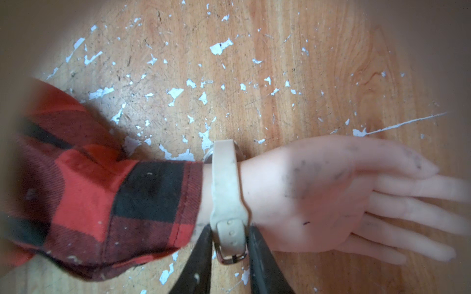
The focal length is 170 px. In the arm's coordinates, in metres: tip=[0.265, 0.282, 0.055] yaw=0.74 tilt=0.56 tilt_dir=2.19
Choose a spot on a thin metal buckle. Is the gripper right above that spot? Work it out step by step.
Thin metal buckle: pixel (236, 258)
Spot straight below the gripper: (231, 237)
Offset right in the image ~ 0.002 m
Offset up in the image ~ -0.008 m
Image right, in the arm's axes = (cos(yaw), sin(yaw)) = (cos(0.74), sin(0.74)) = (0.738, 0.674)
Image up, in the arm's axes = (-sin(yaw), cos(yaw)) = (-0.674, 0.738)
Move = offset right * image right + offset up * image up = 0.002 * (0.738, 0.674) + (-0.008) * (-0.674, 0.738) = (0.007, -0.005) m
Target = tip + move = (0.265, 0.282) + (0.007, -0.005) = (0.272, 0.277) m
Distance to move = sqrt(0.007**2 + (-0.005)**2) = 0.009 m
Lined up (within 0.02 m)? 0.009 < 0.02, so yes
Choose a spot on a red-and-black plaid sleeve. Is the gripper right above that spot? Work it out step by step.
Red-and-black plaid sleeve: pixel (103, 211)
Spot straight below the gripper: (231, 237)
Offset right in the image ~ -0.068 m
Offset up in the image ~ 0.016 m
Image right, in the arm's axes = (cos(yaw), sin(yaw)) = (cos(0.74), sin(0.74)) = (0.738, 0.674)
Image up, in the arm's axes = (-sin(yaw), cos(yaw)) = (-0.674, 0.738)
Move = offset right * image right + offset up * image up = -0.068 * (0.738, 0.674) + 0.016 * (-0.674, 0.738) = (-0.061, -0.034) m
Target = tip + move = (0.265, 0.282) + (-0.061, -0.034) = (0.204, 0.248) m
Distance to move = sqrt((-0.061)**2 + (-0.034)**2) = 0.070 m
Lined up (within 0.02 m)? 0.070 >= 0.02, so no
